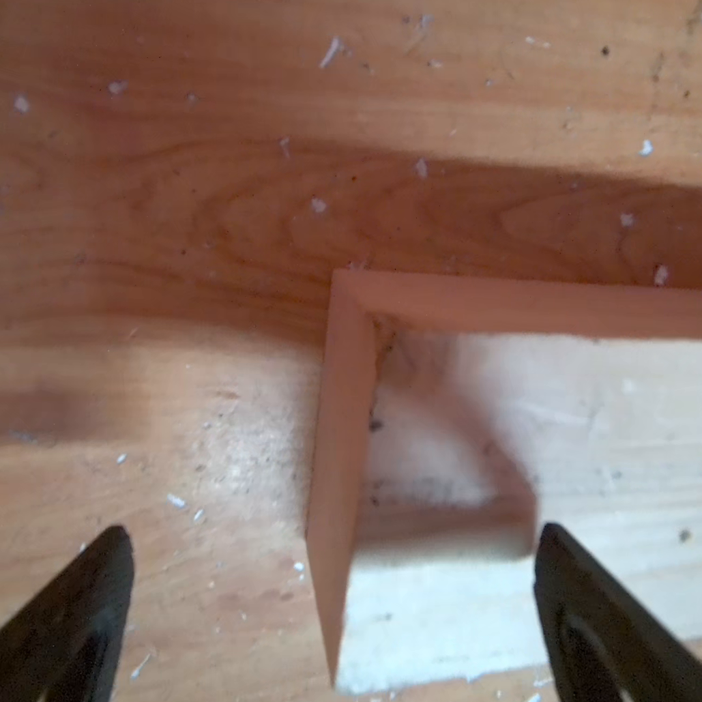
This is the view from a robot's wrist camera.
offset to the block at pixel (663, 460), gripper frame (metres; positive means right and down and forward): +0.07, -0.01, +0.01
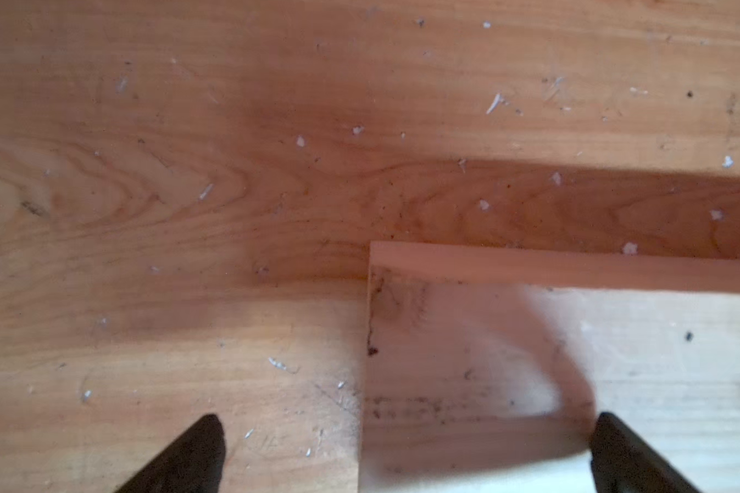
offset to the pale wood block at pixel (701, 362), gripper frame (metres; positive means right and down and forward): +0.07, -0.02, +0.01
